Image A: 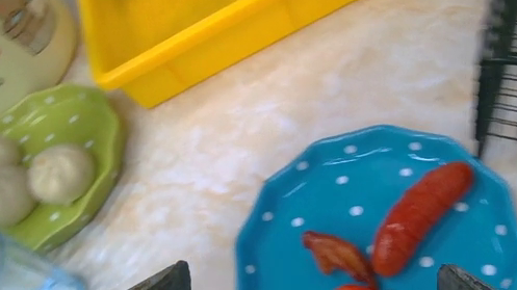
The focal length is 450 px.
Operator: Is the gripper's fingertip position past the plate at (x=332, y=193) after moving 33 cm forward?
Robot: Yep
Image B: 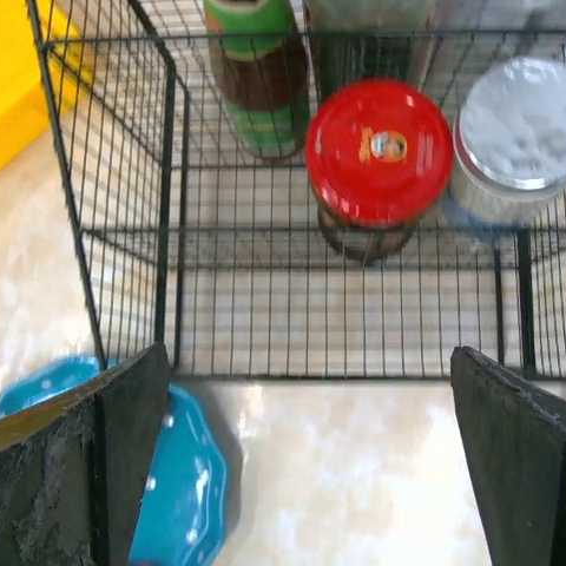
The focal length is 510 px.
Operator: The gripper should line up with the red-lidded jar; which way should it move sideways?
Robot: Right
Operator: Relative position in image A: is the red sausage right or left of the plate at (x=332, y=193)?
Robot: Right
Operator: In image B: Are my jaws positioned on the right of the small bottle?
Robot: Yep
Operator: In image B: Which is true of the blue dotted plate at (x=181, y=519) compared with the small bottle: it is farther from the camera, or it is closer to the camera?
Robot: Farther
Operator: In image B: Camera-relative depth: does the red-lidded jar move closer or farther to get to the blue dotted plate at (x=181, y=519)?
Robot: Farther
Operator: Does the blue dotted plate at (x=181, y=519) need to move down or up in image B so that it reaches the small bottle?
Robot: Up
